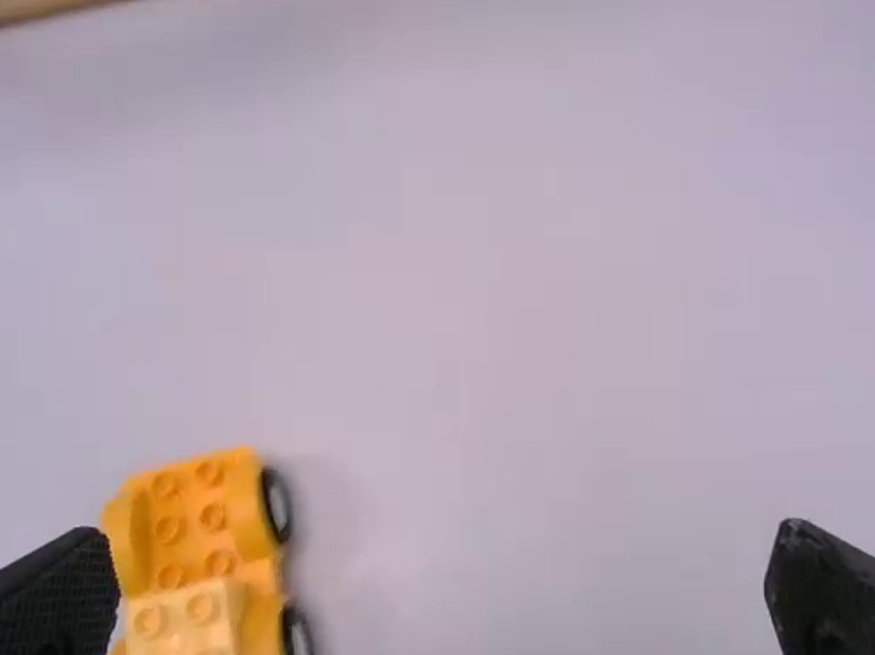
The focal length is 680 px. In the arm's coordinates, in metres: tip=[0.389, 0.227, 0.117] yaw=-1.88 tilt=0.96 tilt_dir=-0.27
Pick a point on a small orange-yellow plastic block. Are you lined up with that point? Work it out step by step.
Small orange-yellow plastic block: at (184, 642)
Spot straight below the gripper: (470, 636)
Offset right in the image ≈ -0.082 m
Offset up in the image ≈ -0.003 m
Image right, in the arm's axes = (cos(yaw), sin(yaw)) = (cos(-1.88), sin(-1.88)) = (-0.304, -0.953)
Image up, in the arm's axes = (-sin(yaw), cos(yaw)) = (0.953, -0.304)
Move = offset right · image right + offset up · image up = -0.082 · (-0.304, -0.953) + (-0.003) · (0.953, -0.304) = (0.022, 0.079) m
Target = tip + move = (0.389, 0.227) + (0.022, 0.079) = (0.411, 0.306) m
Distance to move = √(0.022² + 0.079²) = 0.082 m
Lined up (within 0.02 m)? 0.082 ≥ 0.02, so no
